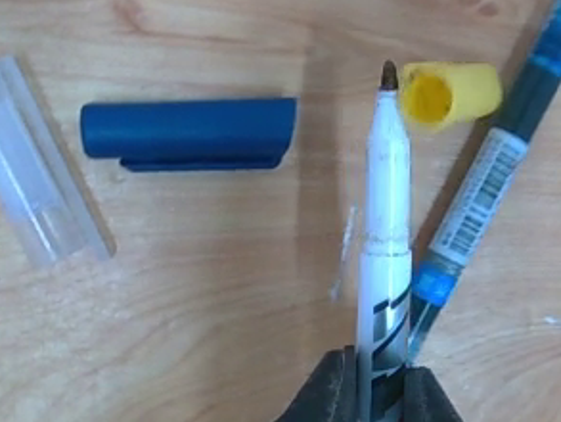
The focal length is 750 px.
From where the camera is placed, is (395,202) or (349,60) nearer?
(395,202)

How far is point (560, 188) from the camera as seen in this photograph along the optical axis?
170mm

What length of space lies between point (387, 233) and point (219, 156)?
42 millimetres

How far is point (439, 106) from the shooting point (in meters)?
0.144

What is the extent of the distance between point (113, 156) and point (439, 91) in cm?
6.5

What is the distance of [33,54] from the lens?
0.523 ft

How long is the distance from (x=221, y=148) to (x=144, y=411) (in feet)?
0.201

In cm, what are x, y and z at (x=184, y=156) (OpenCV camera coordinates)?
(-1.9, -1.1, 15.6)

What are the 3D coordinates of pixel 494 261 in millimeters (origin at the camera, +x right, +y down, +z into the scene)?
(50, 12, 170)

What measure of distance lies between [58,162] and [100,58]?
0.89 inches

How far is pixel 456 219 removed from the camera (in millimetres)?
162

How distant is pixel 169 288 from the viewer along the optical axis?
0.544 feet

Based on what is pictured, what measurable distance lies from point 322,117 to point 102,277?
0.190 feet

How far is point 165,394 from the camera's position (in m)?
0.168

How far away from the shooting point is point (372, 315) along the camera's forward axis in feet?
0.446

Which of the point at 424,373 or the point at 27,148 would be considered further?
the point at 27,148

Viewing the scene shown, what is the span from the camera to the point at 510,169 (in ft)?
0.525

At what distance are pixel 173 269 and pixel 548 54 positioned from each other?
93 mm

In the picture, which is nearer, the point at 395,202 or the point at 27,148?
the point at 395,202

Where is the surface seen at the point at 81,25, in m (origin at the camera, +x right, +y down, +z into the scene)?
(-0.039, -0.036, 0.159)

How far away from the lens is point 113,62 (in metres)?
0.160
